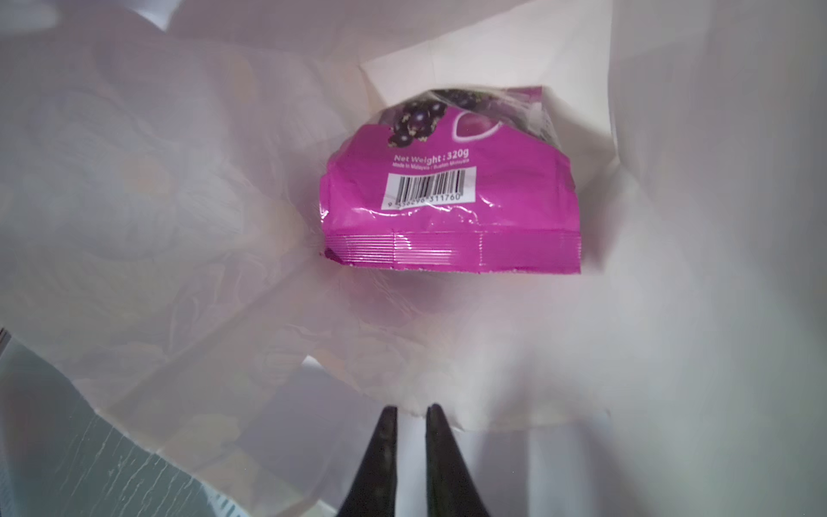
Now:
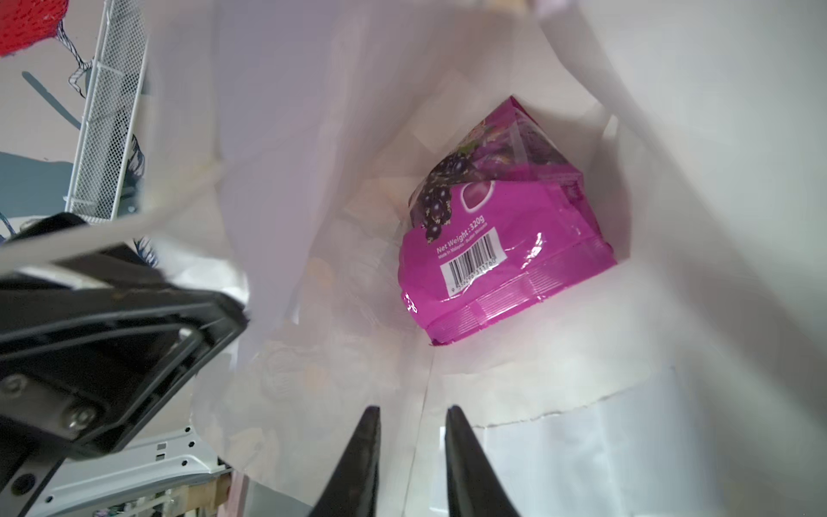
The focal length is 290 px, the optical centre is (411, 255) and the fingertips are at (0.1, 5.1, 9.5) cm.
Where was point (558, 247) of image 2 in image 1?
[537, 221]
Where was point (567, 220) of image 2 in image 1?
[560, 200]
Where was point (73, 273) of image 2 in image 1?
out of view
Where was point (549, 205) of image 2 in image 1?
[551, 174]
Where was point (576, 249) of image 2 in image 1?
[552, 235]
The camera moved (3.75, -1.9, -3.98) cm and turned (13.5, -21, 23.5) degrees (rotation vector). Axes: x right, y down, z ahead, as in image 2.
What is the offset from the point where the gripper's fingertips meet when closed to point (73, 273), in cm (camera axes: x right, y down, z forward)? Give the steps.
Same point in image 1: out of view, so can't triangulate
Depth by eye ≈ 9.1 cm
Right of the camera = (x - centre x) × depth / focal length = (73 - 411) × 9.1 / 290 = -10.6 cm
Down from the camera = (y - centre y) × depth / focal length = (273 - 255) × 9.1 / 290 = 0.6 cm
Offset = (right, down, depth) - fingertips = (-10.6, 0.6, 9.1) - (0.1, 5.1, 9.5) = (-10.7, -4.5, -0.4) cm
If I closed now, would that point be between the fingertips? no
